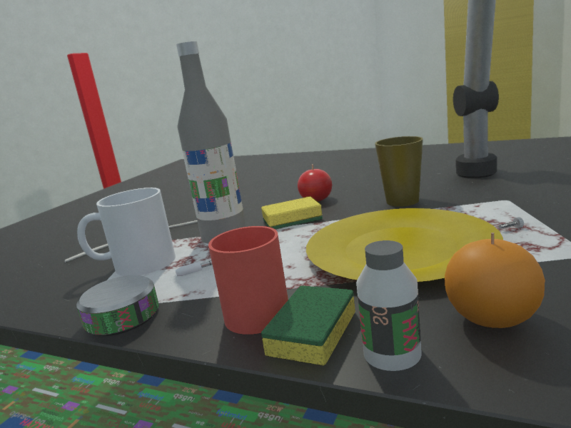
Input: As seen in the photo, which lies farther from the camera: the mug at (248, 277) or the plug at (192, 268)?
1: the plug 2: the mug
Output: 1
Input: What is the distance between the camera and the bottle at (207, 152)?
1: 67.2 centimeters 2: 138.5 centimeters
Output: 1
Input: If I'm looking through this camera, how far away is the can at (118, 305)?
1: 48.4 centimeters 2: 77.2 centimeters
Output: 1
